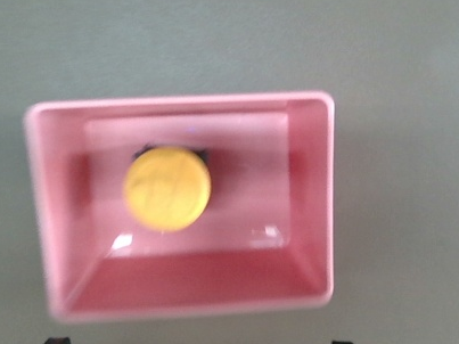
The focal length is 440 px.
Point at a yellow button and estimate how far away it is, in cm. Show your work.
Pixel: (166, 189)
Endpoints: (123, 189), (210, 189)
Size in pixels = 210 − 123 = 87 px
Actual size ≈ 4.0 cm
Depth = focal length × actual size / size in pixels = 440 × 4.0 / 87 = 20.2 cm
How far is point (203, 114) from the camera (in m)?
0.277
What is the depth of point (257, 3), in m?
0.273
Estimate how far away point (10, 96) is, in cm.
27.0
